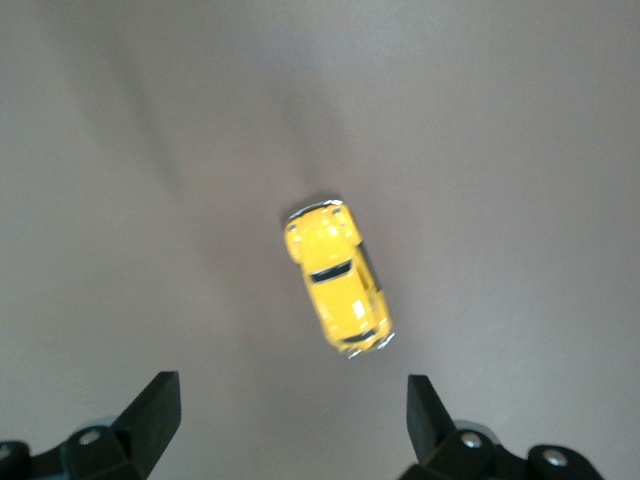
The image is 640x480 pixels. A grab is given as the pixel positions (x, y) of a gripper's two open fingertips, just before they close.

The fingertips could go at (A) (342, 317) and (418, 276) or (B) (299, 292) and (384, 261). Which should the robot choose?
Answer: B

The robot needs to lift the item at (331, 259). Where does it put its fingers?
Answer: [[302, 301], [386, 268]]

